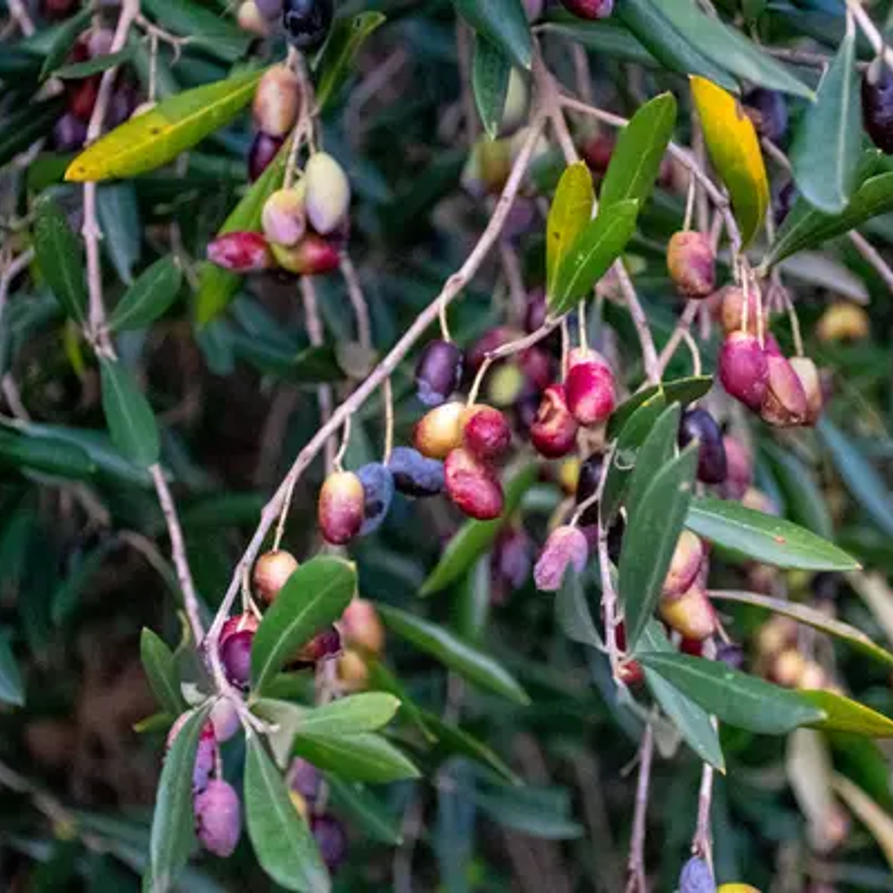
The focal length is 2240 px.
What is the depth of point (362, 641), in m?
0.537
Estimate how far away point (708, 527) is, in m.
0.438
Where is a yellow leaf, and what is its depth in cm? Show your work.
Position in the image: (164, 130)
Opposite edges: (68, 179), (262, 72)
Apparent size = sqrt((262 - 68)**2 + (179 - 72)**2) = 222 px
True size ~ 4.8 cm
Distance from the camera = focal length * true size / apparent size = 2240 * 4.8 / 222 = 48.4 cm
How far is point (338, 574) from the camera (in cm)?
40.9
